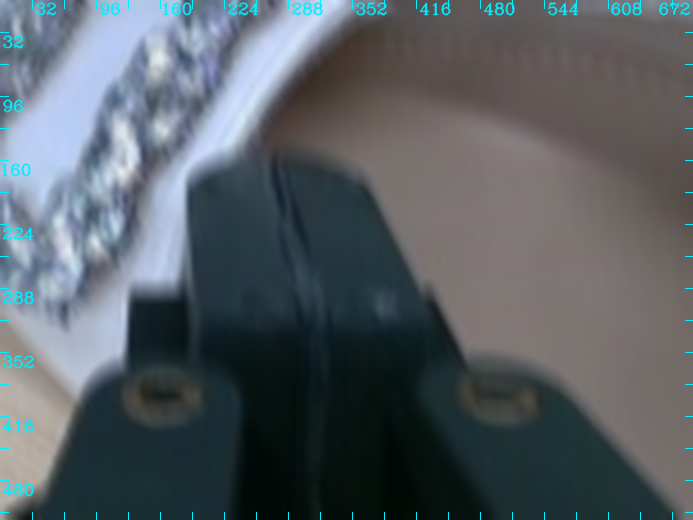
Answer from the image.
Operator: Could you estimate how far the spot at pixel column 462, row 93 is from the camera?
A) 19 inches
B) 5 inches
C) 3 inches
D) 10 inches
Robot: B)
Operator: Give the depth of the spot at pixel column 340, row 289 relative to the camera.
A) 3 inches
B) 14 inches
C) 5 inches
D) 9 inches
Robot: A)
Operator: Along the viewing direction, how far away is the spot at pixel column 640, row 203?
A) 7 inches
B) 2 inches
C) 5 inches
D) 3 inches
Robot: C)
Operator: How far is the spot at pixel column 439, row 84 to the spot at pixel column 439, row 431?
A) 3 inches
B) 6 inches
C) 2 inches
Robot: A)
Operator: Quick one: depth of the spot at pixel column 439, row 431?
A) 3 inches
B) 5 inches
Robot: A)
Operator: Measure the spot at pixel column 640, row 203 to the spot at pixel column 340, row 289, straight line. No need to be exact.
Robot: 2 inches
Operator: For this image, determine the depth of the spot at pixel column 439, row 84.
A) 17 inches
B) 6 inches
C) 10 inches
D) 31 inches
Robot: B)
